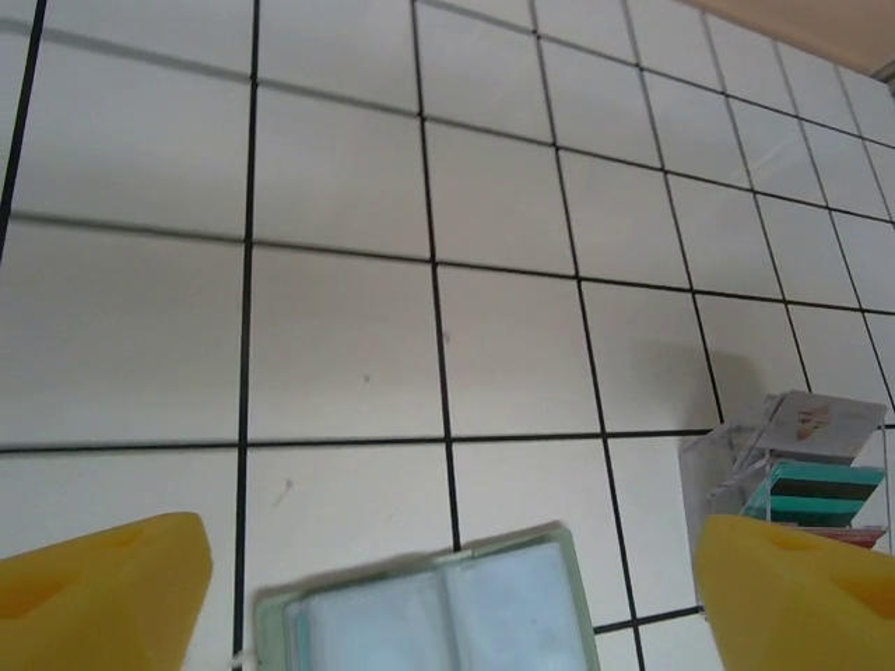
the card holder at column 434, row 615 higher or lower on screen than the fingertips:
Lower.
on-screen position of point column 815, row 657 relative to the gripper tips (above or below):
Below.
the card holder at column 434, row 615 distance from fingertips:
17.9 cm.
